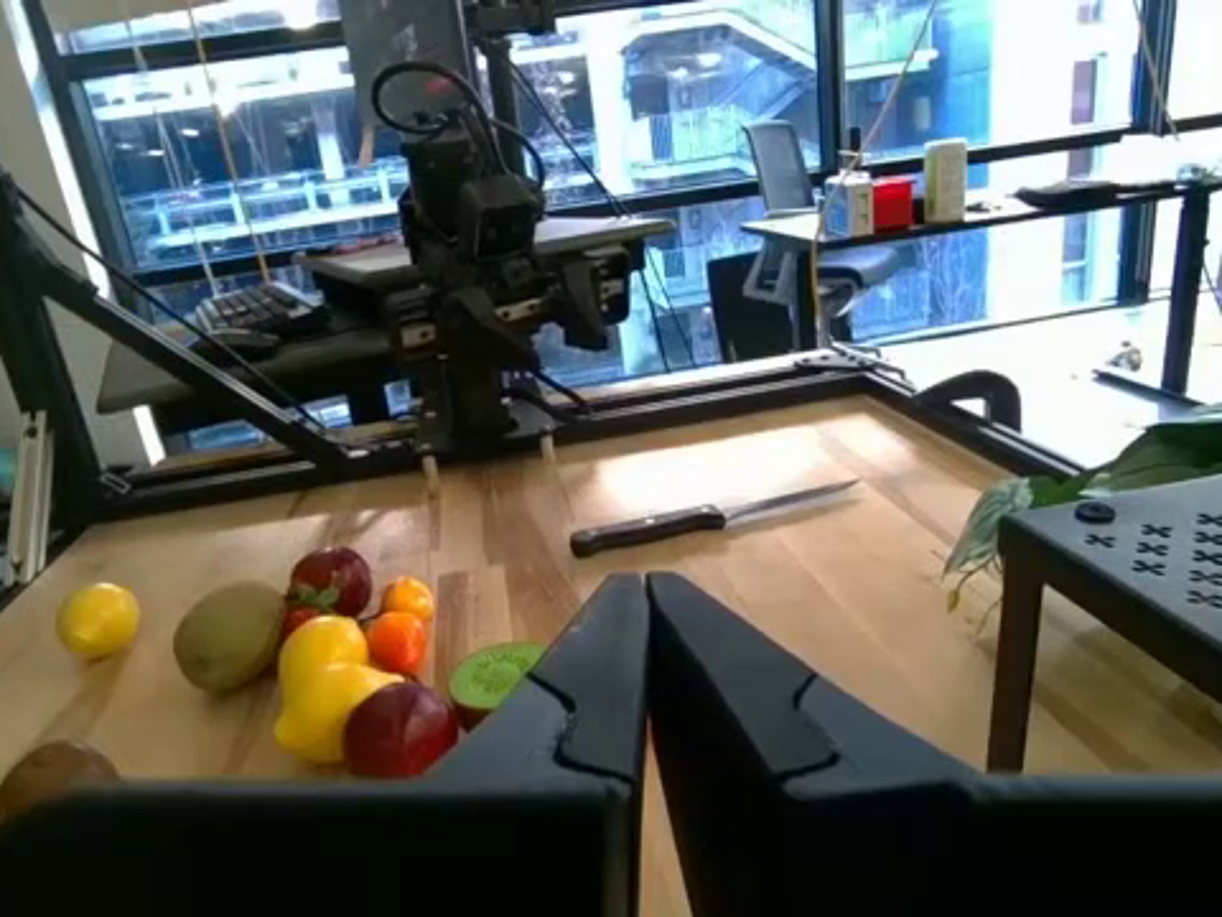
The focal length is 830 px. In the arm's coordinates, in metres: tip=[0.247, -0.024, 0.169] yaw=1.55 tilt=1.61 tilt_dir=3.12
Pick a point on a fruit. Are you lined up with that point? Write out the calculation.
Fruit: at (398, 727)
Where the gripper would land, going straight down: below the image
Gap right in the image ≈ -0.107 m
Gap up in the image ≈ 0.187 m
Image right, in the arm's axes = (cos(yaw), sin(yaw)) = (cos(1.55), sin(1.55)) = (0.021, 1.000)
Image up, in the arm's axes = (-sin(yaw), cos(yaw)) = (-1.000, 0.021)
Move = gap right × image right + gap up × image up = -0.107 × (0.021, 1.000) + 0.187 × (-1.000, 0.021) = (-0.189, -0.103) m
Target = tip + move = (0.247, -0.024) + (-0.189, -0.103) = (0.058, -0.127) m
Distance to move = √((-0.189)² + (-0.103)²) = 0.215 m
Lined up (within 0.02 m)? 0.215 ≥ 0.02, so no
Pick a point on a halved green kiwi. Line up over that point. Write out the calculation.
Halved green kiwi: at (495, 666)
Where the gripper would land, going straight down: below the image
Gap right in the image ≈ -0.073 m
Gap up in the image ≈ 0.235 m
Image right, in the arm's axes = (cos(yaw), sin(yaw)) = (cos(1.55), sin(1.55)) = (0.021, 1.000)
Image up, in the arm's axes = (-sin(yaw), cos(yaw)) = (-1.000, 0.021)
Move = gap right × image right + gap up × image up = -0.073 × (0.021, 1.000) + 0.235 × (-1.000, 0.021) = (-0.237, -0.068) m
Target = tip + move = (0.247, -0.024) + (-0.237, -0.068) = (0.010, -0.092) m
Distance to move = √((-0.237)² + (-0.068)²) = 0.247 m
Lined up to begin with (within 0.02 m)? 0.247 ≥ 0.02, so no
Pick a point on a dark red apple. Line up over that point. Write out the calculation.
Dark red apple: at (332, 582)
Where the gripper would land, going straight down: below the image
Gap right in the image ≈ -0.178 m
Gap up in the image ≈ 0.334 m
Image right, in the arm's axes = (cos(yaw), sin(yaw)) = (cos(1.55), sin(1.55)) = (0.021, 1.000)
Image up, in the arm's axes = (-sin(yaw), cos(yaw)) = (-1.000, 0.021)
Move = gap right × image right + gap up × image up = -0.178 × (0.021, 1.000) + 0.334 × (-1.000, 0.021) = (-0.338, -0.171) m
Target = tip + move = (0.247, -0.024) + (-0.338, -0.171) = (-0.091, -0.195) m
Distance to move = √((-0.338)² + (-0.171)²) = 0.379 m
Lined up to begin with (within 0.02 m)? 0.379 ≥ 0.02, so no
